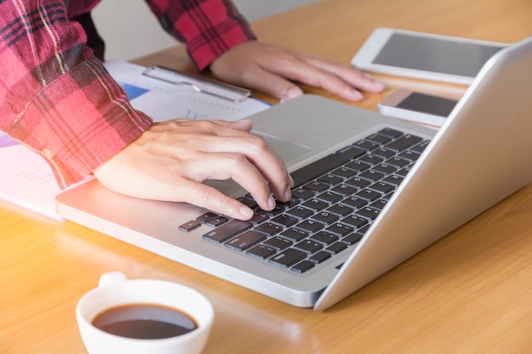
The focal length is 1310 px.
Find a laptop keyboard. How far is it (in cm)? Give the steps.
Pixel: (321, 205)
Edges: (233, 250), (427, 143)
Size in pixels = √((427 − 233)² + (250 − 143)²) = 222 px
Real size ≈ 18.4 cm
Distance = focal length × real size / size in pixels = 1310 × 18.4 / 222 = 108.6 cm
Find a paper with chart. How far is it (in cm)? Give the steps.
Pixel: (177, 97)
Edges: (105, 66), (265, 109)
Size in pixels = √((265 − 105)² + (109 − 66)²) = 166 px
Real size ≈ 17.4 cm
Distance = focal length × real size / size in pixels = 1310 × 17.4 / 166 = 137.3 cm
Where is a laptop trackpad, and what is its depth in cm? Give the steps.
Pixel: (280, 150)
Edges: (217, 188), (296, 143)
Size in pixels = √((296 − 217)² + (188 − 143)²) = 91 px
Real size ≈ 8.5 cm
Distance = focal length × real size / size in pixels = 1310 × 8.5 / 91 = 122.4 cm
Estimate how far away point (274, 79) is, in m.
1.441
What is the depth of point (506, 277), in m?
1.034
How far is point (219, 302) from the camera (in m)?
1.001
